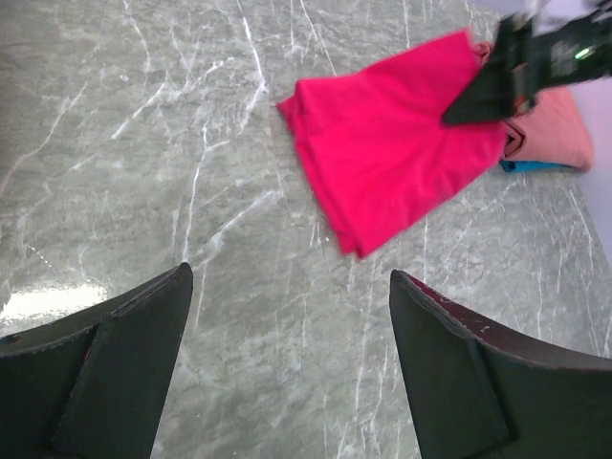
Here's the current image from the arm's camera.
Left or right of the gripper: the cloth at <381, 158>?
A: left
B: right
B
If the hand keeps moving straight where it points, how far until the fingertips are level with the cloth at <381, 158>?
A: 262mm
B: 559mm
A
